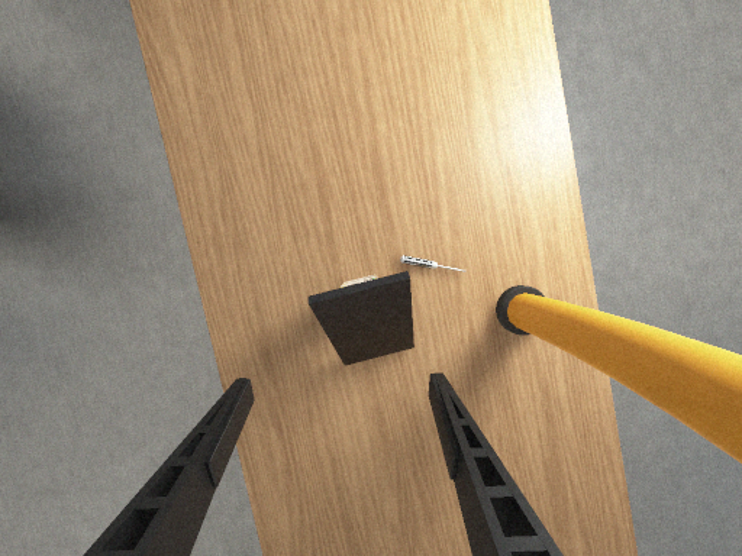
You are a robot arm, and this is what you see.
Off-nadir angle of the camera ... 4 degrees
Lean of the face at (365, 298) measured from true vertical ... 40 degrees
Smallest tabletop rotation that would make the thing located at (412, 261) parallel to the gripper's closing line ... 12 degrees
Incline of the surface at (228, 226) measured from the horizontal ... 0 degrees
